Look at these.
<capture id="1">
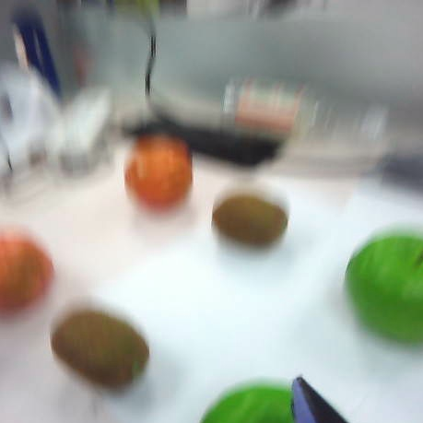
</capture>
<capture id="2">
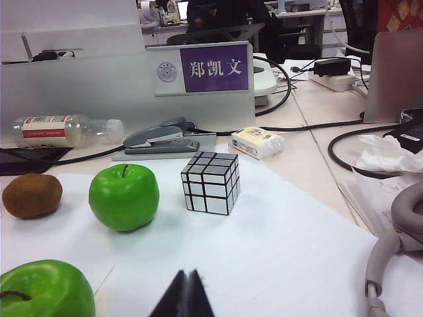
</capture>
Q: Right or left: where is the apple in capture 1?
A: Right
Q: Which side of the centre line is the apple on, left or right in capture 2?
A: Left
